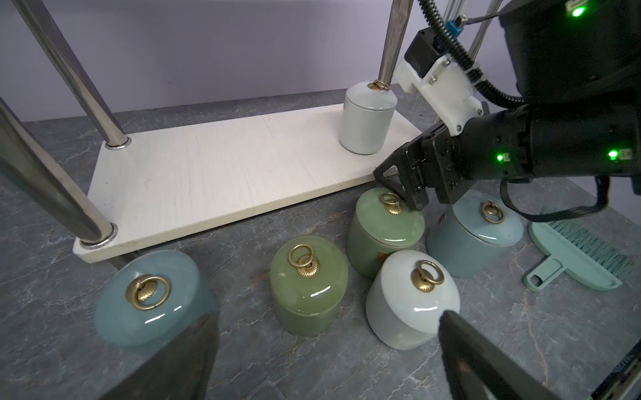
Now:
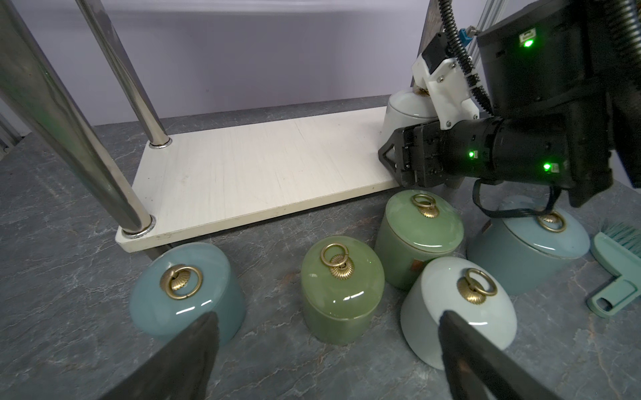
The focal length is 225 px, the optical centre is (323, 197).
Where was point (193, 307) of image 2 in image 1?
[163, 314]
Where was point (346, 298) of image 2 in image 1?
[313, 294]
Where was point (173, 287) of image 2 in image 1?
[140, 298]
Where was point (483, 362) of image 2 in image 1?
on the gripper
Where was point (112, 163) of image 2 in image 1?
[63, 173]
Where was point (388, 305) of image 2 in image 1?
[355, 295]
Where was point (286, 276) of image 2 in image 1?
[258, 275]
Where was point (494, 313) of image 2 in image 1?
[442, 299]
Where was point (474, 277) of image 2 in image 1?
[426, 268]
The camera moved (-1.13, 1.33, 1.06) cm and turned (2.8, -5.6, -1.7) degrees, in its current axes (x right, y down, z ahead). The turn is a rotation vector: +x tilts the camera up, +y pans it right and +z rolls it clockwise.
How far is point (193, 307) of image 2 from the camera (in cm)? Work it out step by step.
Match in image 1: (163, 314)
Lens distortion: small, but non-square pixels can throw off triangulation
Estimated depth ≈ 17.1 cm
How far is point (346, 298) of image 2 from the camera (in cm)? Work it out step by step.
Match in image 1: (313, 294)
Lens distortion: small
Corrected for the turn = (313, 294) rotated by (-2.8, 5.6, 1.7) degrees = (332, 307)
Parallax in x = 332 - 346 = -14 px
Pixels from centre = 332 - 323 = 9 px
Depth = (focal length × move right - pixels from centre × move ahead) / parallax = (225 × (-1.13) - 9 × 1.06) / (-14) = (-254.25 - 9.54) / (-14) = -263.79 / (-14) = 18.8 cm
